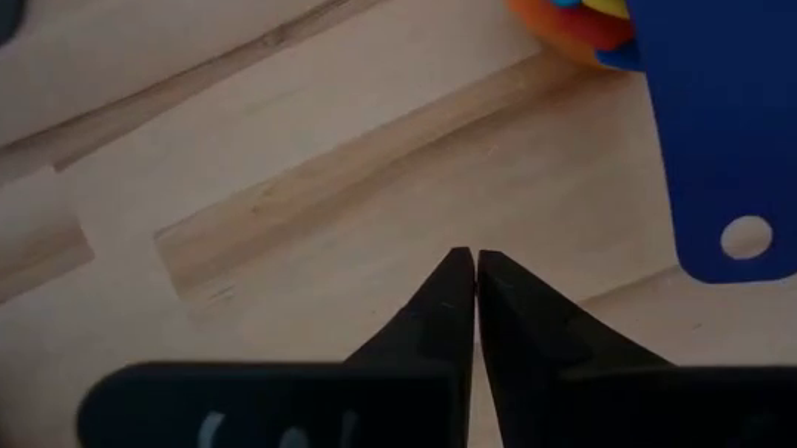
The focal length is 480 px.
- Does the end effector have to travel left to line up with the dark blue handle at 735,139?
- No.
